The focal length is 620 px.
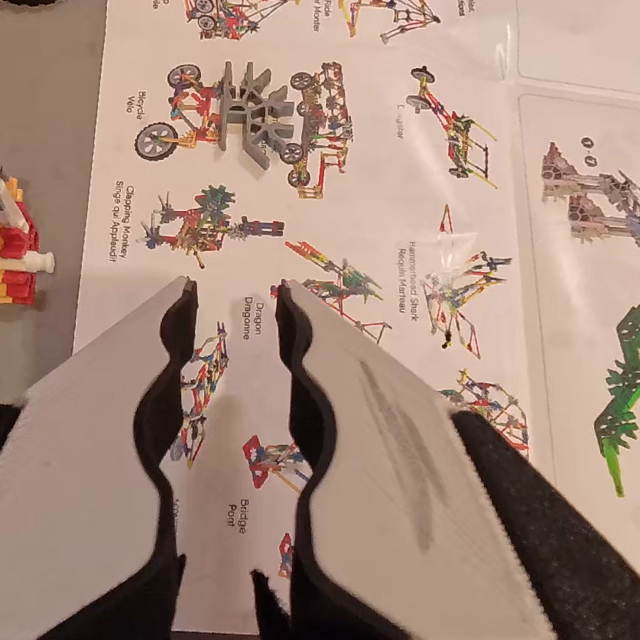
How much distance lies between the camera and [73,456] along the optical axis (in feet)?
0.267

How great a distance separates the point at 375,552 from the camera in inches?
2.87

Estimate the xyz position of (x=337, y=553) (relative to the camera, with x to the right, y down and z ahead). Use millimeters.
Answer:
(1, 28, 72)

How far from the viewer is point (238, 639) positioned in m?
0.172

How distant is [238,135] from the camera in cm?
20.9

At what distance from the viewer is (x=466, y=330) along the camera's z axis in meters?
0.203

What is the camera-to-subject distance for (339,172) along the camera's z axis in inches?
8.31

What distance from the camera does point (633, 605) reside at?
0.232 feet

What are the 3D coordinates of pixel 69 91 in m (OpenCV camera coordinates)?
(-0.086, -0.076, 0.201)

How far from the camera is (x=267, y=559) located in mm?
174

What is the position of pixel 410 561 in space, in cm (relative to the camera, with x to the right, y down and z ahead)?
(1.0, 2.8, 7.2)

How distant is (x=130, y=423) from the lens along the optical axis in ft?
0.288
